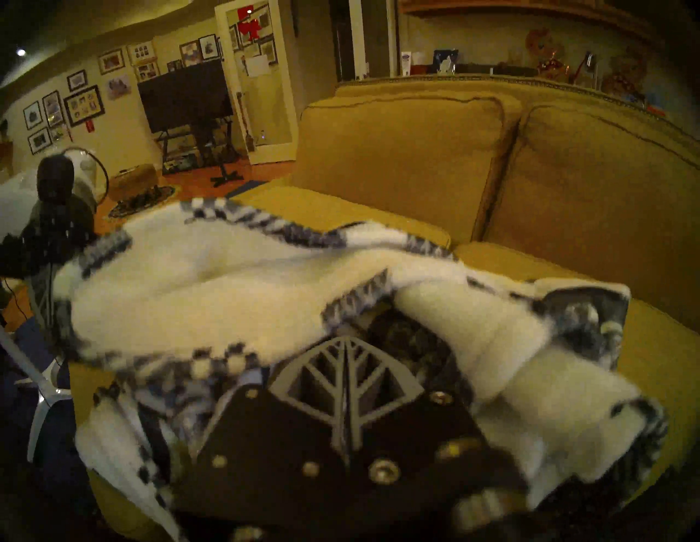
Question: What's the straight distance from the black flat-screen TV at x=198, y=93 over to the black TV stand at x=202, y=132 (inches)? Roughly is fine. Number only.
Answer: 22

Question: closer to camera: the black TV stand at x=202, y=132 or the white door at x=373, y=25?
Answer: white door

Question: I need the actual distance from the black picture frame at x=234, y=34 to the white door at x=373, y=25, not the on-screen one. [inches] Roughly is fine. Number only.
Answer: 89

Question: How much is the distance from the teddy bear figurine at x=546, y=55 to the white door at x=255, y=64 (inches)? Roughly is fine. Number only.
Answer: 125

